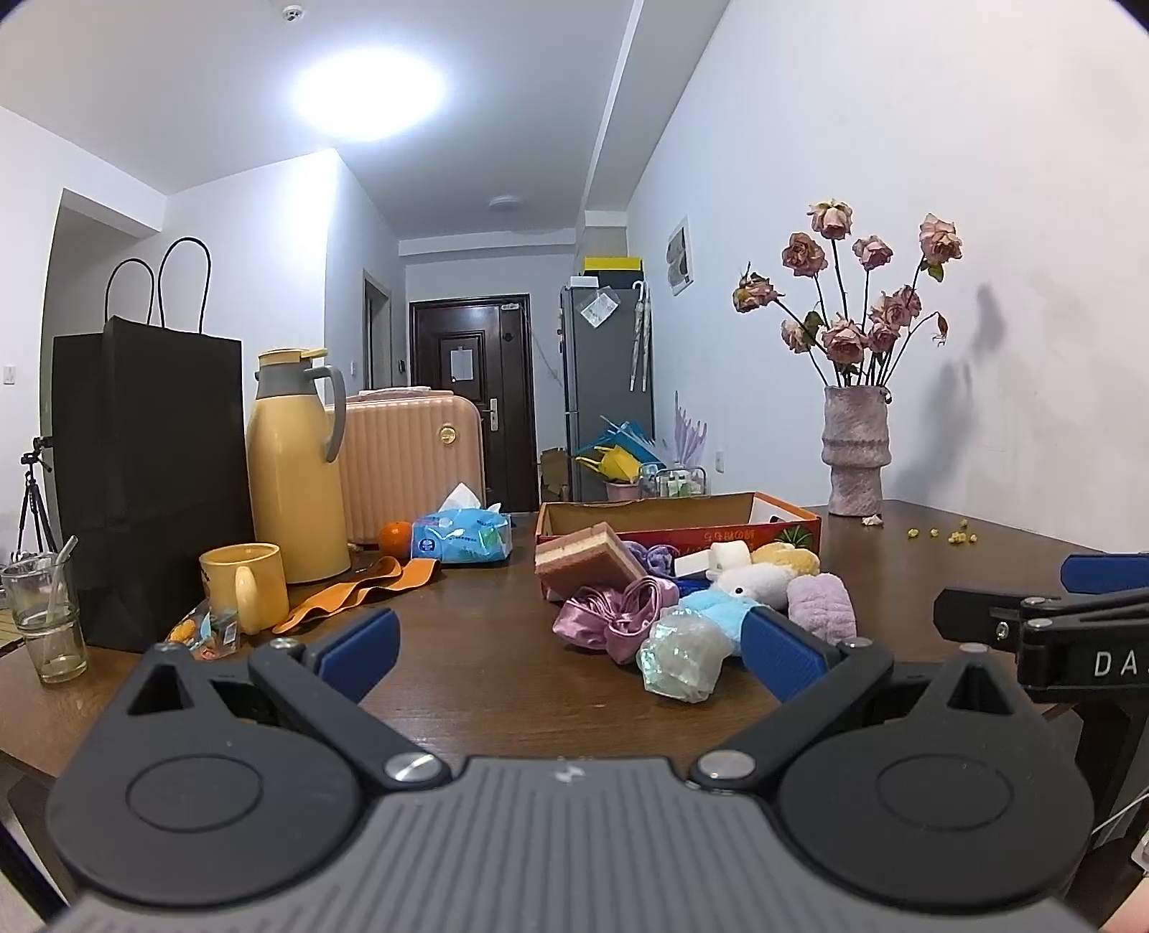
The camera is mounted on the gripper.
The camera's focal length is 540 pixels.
Turning the picture 90 degrees anticlockwise into portrait, which half would hold the black paper bag seen at [155, 467], the top or bottom?
Bottom.
To guard the pink satin scrunchie against a sideways collision with the yellow thermos, on which side of the pink satin scrunchie should a bumper go, left or right?
Left.
Seen from the camera, is the motion left or right when the hand shifts sideways from where the pink satin scrunchie is to where the yellow mug is?
Left.
If someone meant to list the yellow mug and the tissue pack from left to right but mistakenly went right to left, which would they name first, the tissue pack or the yellow mug?
The tissue pack.
If someone denied that the tissue pack is nearer the camera than the pink satin scrunchie, would they be right or wrong?
Right.
Scanning sideways across the image, starting from which edge, left or right, would the yellow thermos turn up later?
Right.
